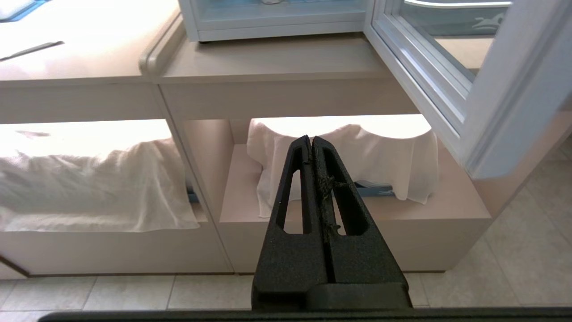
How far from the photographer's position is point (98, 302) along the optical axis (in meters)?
1.120

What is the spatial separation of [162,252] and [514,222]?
1438mm

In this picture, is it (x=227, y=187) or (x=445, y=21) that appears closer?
(x=445, y=21)

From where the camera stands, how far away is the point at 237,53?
558 mm

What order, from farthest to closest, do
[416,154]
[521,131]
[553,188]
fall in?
[553,188]
[416,154]
[521,131]

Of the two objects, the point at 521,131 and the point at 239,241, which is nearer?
the point at 521,131

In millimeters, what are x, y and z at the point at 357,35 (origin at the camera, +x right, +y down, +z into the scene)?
(143, -257, 592)

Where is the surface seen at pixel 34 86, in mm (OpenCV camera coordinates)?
(-460, -137, 531)

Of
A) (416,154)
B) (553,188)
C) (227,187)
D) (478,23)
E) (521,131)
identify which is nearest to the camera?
(521,131)

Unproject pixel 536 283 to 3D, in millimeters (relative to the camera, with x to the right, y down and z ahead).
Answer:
(957, 468, 1109)

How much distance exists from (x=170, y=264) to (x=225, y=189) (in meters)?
0.402

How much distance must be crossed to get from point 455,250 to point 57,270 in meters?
1.483

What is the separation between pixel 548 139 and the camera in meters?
0.649

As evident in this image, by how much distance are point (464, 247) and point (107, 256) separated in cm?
124.5

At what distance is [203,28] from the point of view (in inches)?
21.85

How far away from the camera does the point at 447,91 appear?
13.11 inches

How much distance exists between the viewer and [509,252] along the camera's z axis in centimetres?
118.2

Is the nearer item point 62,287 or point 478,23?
point 478,23

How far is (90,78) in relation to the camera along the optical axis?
0.519m

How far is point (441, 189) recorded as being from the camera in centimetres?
92.5

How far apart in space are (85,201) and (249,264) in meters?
0.582

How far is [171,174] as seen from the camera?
848 mm

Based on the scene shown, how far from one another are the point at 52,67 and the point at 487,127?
706mm
